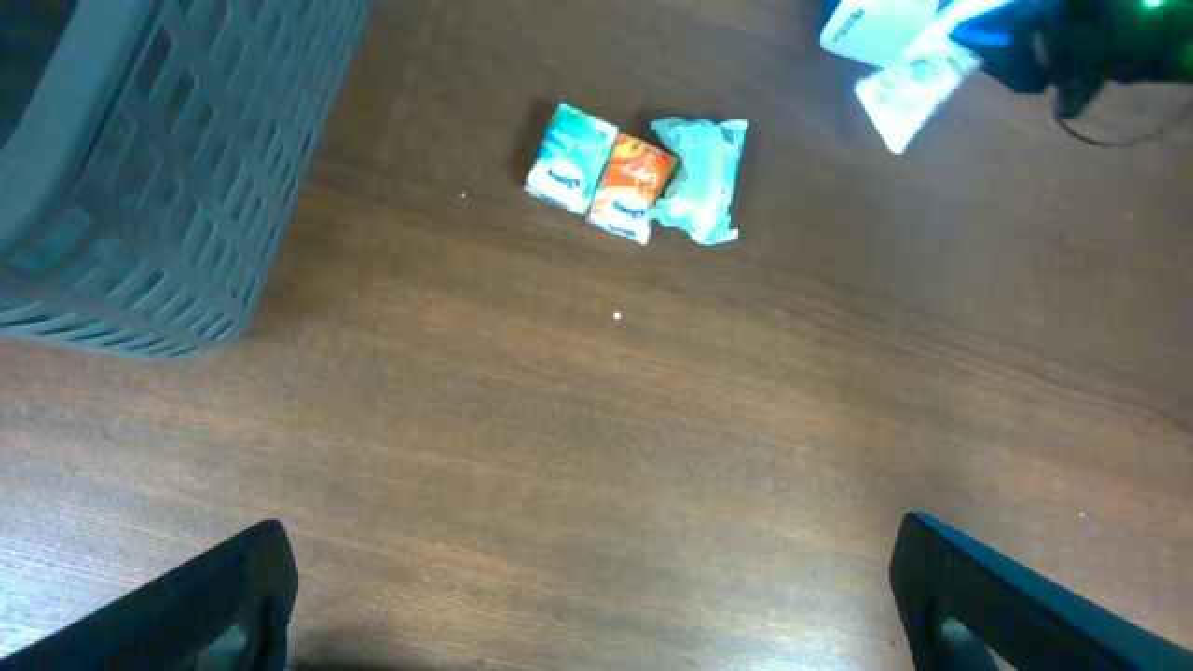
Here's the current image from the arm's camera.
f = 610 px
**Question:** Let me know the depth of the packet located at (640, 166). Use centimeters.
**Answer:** 46.9

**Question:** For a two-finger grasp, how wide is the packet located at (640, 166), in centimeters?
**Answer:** 4.3

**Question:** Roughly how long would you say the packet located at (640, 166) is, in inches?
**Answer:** 3.0

